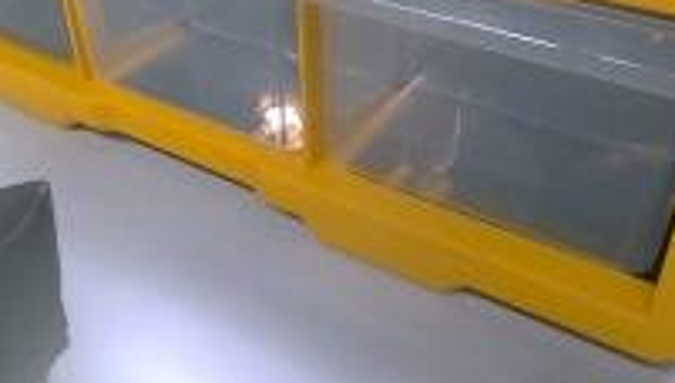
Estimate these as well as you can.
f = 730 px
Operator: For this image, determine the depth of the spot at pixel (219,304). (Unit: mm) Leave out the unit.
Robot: 243
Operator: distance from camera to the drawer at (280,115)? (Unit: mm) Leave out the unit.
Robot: 262
